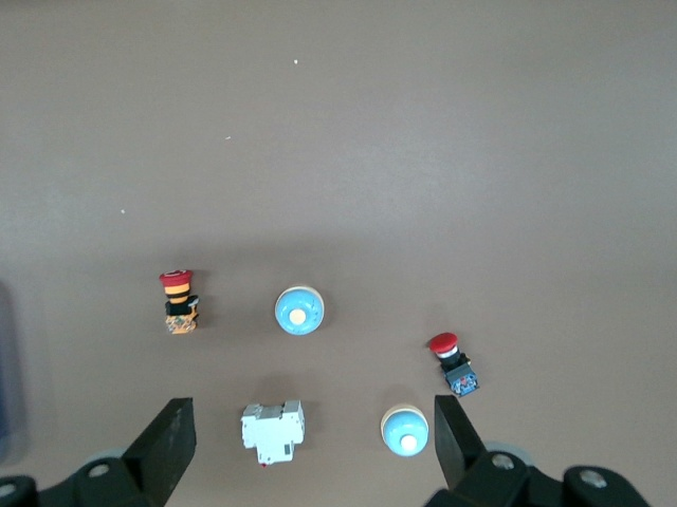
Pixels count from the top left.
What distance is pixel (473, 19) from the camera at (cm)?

Around 51.1cm.

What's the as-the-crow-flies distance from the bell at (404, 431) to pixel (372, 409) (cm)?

Around 5.3cm.

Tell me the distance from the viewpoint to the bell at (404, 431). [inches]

Around 21.0in.

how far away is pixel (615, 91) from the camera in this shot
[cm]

Around 52.2cm.

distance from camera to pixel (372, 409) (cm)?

Around 56.5cm.

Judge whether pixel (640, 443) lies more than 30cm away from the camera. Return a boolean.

True

